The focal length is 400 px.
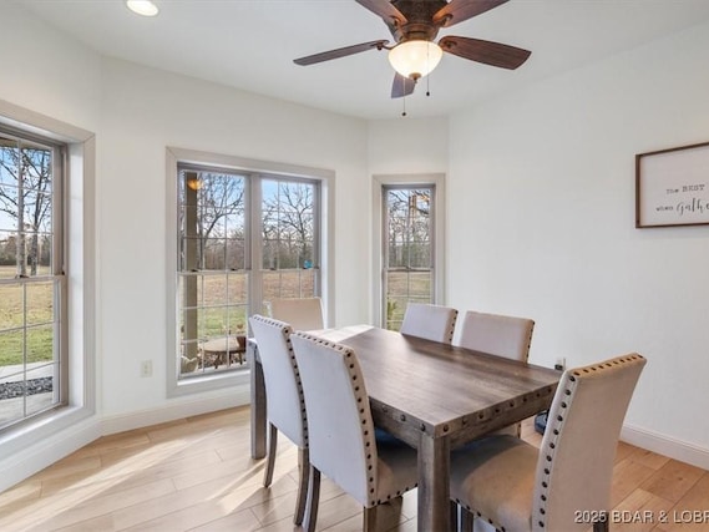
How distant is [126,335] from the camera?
9.80ft

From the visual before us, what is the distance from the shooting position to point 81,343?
9.03ft

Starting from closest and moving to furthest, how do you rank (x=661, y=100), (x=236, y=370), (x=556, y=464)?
1. (x=556, y=464)
2. (x=661, y=100)
3. (x=236, y=370)

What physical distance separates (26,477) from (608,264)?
4.05 m

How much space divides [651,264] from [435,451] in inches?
91.1

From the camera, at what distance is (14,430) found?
2.39 metres

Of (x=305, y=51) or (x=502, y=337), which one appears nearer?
(x=502, y=337)

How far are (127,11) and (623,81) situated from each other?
3305 millimetres

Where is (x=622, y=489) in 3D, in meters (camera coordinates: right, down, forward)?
(1.53, 1.27, 2.25)

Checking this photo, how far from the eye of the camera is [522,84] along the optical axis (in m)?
3.37

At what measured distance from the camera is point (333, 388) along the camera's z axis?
1548 mm

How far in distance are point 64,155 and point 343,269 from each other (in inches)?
97.2

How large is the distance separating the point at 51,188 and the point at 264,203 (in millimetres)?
1619

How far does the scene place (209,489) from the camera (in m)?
2.26

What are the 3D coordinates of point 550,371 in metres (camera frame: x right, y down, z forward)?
(0.94, 0.51, 1.90)

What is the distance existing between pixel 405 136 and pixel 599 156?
1.83 metres

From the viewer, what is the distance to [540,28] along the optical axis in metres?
2.48

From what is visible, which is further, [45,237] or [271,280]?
[271,280]

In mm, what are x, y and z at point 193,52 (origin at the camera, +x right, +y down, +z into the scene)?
(-1152, -1527, 2833)

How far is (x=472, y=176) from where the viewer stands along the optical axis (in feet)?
12.7

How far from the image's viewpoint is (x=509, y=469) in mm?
1541

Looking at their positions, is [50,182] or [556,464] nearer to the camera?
[556,464]

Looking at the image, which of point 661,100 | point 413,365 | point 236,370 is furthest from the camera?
point 236,370
